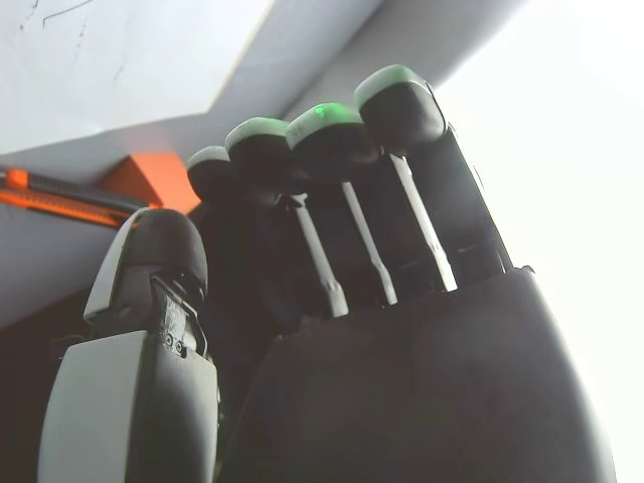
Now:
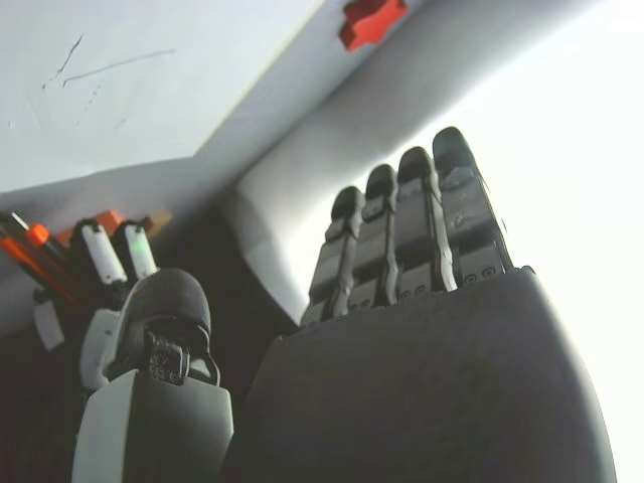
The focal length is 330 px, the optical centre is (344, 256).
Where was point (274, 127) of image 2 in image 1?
[293, 76]
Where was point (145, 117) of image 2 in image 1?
[145, 63]
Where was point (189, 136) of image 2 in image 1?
[199, 87]
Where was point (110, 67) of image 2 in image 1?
[91, 0]
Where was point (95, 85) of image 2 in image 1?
[78, 23]
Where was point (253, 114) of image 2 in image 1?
[267, 59]
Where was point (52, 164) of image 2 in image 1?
[55, 121]
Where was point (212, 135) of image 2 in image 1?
[225, 86]
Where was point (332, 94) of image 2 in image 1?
[357, 33]
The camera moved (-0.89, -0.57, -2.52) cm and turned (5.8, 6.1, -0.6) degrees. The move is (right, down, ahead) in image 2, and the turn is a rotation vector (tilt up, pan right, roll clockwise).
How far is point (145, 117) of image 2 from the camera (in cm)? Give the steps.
Same point in image 1: (145, 63)
Lens distortion: small
Corrected for the turn = (145, 63) rotated by (-5.8, -6.1, 0.6) degrees = (108, 91)
Shift in x = 108 − 145 = -37 px
Pixels from centre = 108 − 344 = -236 px
Depth = (focal length × move right − pixels from centre × move ahead) ÷ shift = (330 × (-0.89) − (-236) × (-2.52)) ÷ (-37) = (-293.7 − 594.72) ÷ (-37) = -888.42 ÷ (-37) = 24.0 cm
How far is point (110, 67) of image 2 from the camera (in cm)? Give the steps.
Same point in image 1: (91, 0)
Lens distortion: too large to triangulate
Depth ≈ 17.2 cm
